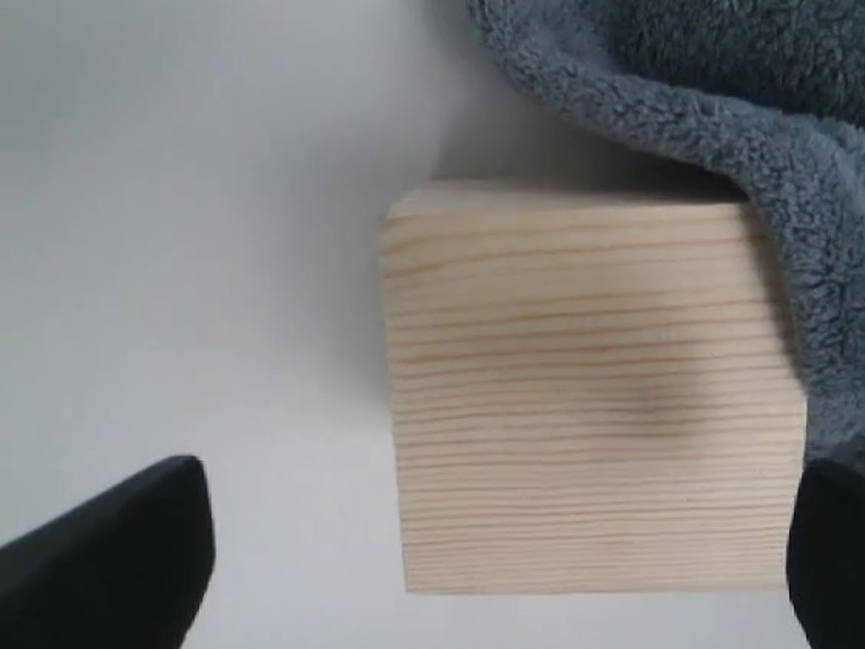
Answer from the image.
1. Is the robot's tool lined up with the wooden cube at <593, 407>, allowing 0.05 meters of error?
Yes.
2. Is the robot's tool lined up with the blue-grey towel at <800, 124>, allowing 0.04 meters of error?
No.
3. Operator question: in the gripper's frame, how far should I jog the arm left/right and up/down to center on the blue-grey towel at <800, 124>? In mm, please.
54 millimeters to the right; 62 millimeters up.
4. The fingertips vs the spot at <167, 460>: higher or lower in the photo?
Lower.
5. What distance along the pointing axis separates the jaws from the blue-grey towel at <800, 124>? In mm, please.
41 millimeters.
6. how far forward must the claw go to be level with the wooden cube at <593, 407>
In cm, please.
3.2 centimeters.
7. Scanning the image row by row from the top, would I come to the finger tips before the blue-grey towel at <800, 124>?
No.
